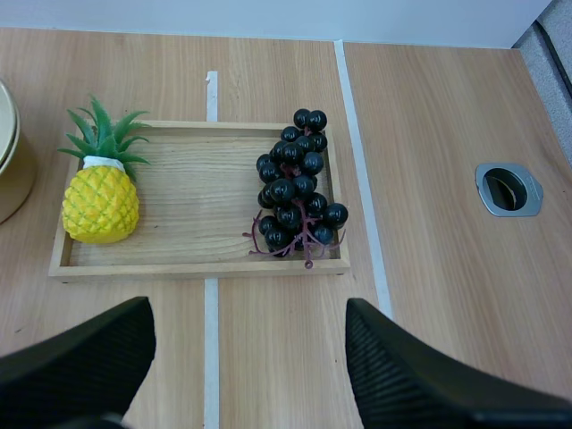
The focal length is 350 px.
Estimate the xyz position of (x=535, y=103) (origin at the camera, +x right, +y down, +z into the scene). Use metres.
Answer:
(0.332, -0.153, 0.462)

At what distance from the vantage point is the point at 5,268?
12.21 inches

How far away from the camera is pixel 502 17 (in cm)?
44.9

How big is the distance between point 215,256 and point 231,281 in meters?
0.029

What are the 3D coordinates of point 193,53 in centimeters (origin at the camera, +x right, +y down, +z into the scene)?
(-11.7, -20.2, 42.5)

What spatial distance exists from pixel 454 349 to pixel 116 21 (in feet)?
1.704

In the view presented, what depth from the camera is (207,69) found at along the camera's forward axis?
1.374ft

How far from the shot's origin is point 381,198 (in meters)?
0.381

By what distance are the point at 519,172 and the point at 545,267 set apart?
0.385 feet

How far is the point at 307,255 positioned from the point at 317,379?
0.368ft

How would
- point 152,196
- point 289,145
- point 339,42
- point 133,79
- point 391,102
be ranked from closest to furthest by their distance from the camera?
1. point 289,145
2. point 152,196
3. point 133,79
4. point 391,102
5. point 339,42

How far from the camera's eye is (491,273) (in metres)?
0.363

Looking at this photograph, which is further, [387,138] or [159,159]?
[387,138]

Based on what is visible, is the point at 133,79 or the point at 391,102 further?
the point at 391,102

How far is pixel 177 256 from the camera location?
1.064 ft

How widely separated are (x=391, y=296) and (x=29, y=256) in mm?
342

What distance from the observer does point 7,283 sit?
0.306 meters

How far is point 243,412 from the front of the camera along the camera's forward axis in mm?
290

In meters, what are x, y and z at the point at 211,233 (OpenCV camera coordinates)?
(-0.075, 0.016, 0.336)

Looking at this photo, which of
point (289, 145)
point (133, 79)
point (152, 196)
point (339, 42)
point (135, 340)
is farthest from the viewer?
point (339, 42)

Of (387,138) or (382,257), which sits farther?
(387,138)

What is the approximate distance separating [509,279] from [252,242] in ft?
0.895

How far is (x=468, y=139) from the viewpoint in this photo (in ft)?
1.397
